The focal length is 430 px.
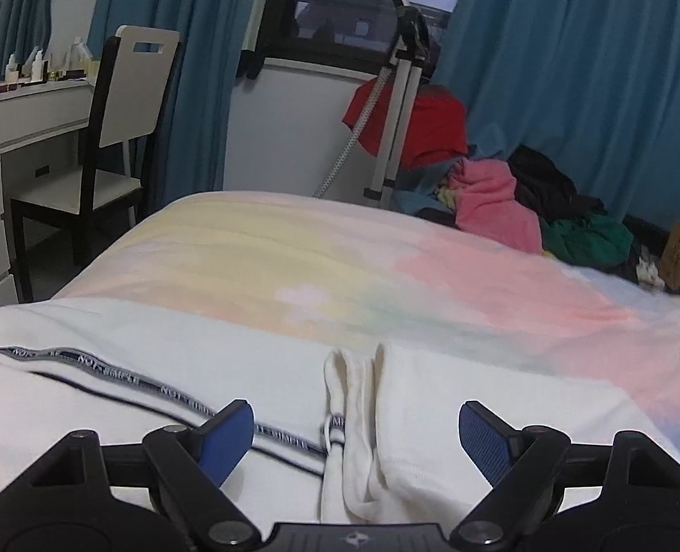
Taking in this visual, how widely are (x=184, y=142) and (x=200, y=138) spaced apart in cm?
7.0

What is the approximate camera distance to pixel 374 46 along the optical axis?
5.404 feet

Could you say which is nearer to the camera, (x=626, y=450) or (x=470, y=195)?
(x=626, y=450)

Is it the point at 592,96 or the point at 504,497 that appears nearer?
the point at 504,497

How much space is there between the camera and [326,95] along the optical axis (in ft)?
5.603

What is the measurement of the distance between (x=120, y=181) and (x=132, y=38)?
0.575 m

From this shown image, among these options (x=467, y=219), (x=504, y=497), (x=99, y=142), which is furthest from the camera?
(x=467, y=219)

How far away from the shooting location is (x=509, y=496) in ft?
0.223

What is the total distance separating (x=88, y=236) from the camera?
3.896ft

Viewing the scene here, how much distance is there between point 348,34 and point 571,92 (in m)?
0.969

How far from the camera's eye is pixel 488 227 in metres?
1.348

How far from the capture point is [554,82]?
4.908ft

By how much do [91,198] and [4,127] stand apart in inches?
14.38

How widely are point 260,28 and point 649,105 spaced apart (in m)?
1.736

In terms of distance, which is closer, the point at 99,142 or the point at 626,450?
the point at 626,450

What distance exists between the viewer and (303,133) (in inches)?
70.20

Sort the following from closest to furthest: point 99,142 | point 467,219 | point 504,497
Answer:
1. point 504,497
2. point 99,142
3. point 467,219

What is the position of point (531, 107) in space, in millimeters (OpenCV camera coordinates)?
(754, -680, 1514)

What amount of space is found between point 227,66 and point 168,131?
36.8cm

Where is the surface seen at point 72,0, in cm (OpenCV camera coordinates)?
(-112.3, -117.1, 128.3)

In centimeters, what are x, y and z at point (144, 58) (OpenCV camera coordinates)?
(-57.8, -64.7, 107.0)

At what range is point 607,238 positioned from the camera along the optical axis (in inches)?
55.05

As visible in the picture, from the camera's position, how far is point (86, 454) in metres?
0.073
